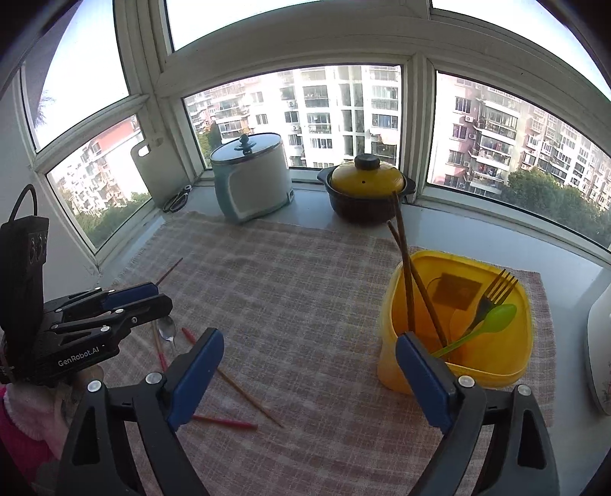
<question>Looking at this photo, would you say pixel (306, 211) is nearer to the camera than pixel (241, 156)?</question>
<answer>Nope</answer>
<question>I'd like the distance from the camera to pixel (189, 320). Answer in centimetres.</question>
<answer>35.0 cm</answer>
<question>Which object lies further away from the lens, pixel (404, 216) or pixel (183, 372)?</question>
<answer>Pixel (404, 216)</answer>
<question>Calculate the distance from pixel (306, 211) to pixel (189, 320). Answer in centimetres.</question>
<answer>32.8 cm</answer>
